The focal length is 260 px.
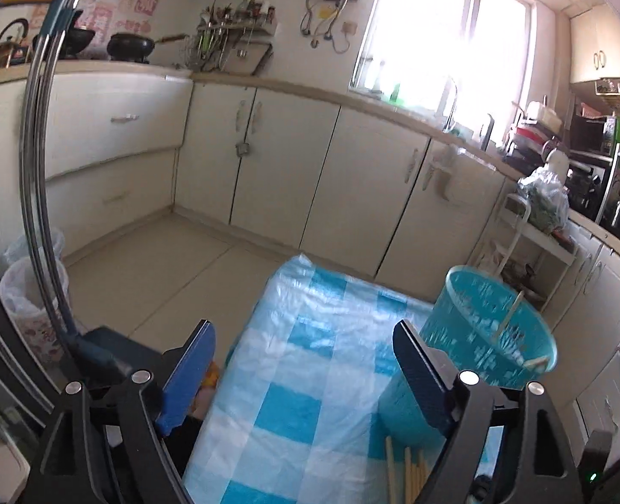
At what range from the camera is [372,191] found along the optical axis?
1011mm

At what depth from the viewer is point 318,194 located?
42.50 inches

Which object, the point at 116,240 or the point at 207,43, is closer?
the point at 116,240

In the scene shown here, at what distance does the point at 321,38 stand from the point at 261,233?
48.52 inches

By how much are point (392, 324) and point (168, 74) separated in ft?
3.89

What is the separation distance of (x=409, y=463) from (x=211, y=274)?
968mm

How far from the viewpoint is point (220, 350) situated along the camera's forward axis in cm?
72.2

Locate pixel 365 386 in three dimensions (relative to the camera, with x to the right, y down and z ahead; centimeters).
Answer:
(6.2, 14.9, 26.2)

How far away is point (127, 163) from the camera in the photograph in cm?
83.6

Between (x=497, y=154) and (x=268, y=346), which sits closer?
(x=268, y=346)

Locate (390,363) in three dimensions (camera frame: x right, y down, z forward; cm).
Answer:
(10.3, 14.0, 30.1)

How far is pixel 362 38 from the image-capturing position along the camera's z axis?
115.6 centimetres

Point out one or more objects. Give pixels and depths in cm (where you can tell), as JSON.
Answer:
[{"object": "basket", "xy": [493, 322], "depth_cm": 22.1}, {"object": "chrome rail", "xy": [36, 146]}]

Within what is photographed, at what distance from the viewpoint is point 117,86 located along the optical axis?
57.9 cm

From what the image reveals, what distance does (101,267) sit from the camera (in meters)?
0.81

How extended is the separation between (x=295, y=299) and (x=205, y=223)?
3.560 feet

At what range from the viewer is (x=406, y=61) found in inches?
47.46

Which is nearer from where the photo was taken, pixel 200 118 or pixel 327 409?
pixel 327 409
